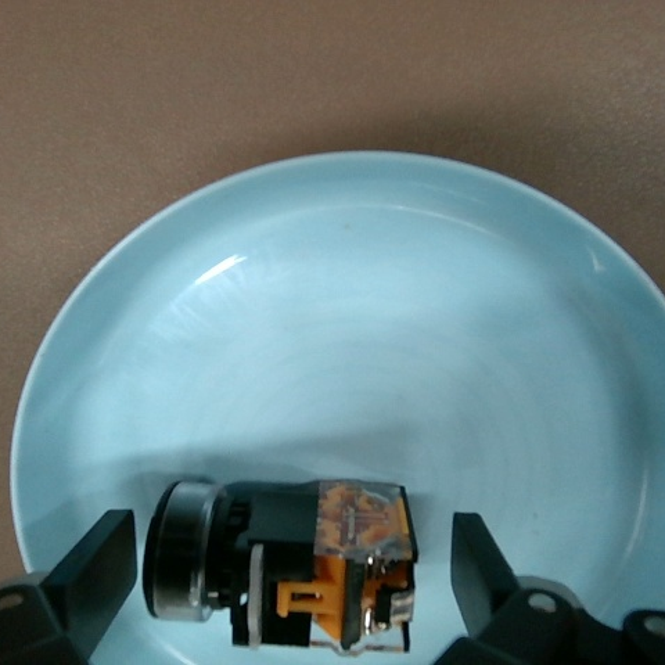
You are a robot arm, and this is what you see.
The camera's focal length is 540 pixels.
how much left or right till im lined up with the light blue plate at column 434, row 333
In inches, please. right: 1.5in
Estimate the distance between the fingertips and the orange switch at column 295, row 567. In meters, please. 0.038m
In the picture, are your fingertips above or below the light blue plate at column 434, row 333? below
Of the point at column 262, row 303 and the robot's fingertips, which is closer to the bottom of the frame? the robot's fingertips
